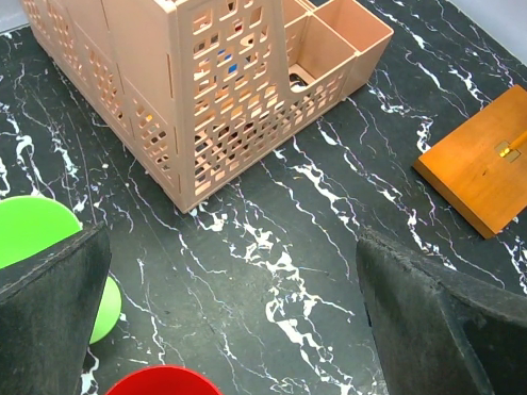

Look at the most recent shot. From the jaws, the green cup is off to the left as seen in the photo.
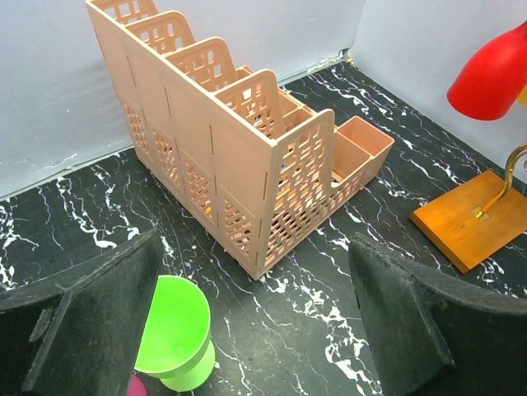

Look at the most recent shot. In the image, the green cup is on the left.
